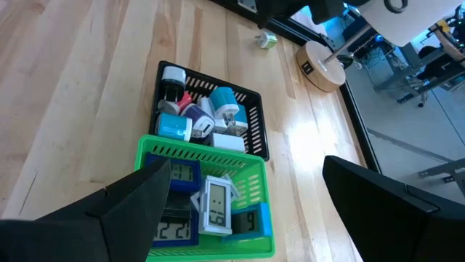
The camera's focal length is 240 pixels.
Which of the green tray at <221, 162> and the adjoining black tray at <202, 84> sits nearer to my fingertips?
green tray
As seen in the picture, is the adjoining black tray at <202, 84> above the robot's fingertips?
yes
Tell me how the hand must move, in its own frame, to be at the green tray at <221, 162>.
0.022 m to the left, 0.083 m down, 0.160 m forward
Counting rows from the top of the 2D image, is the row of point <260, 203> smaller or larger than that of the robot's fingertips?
larger
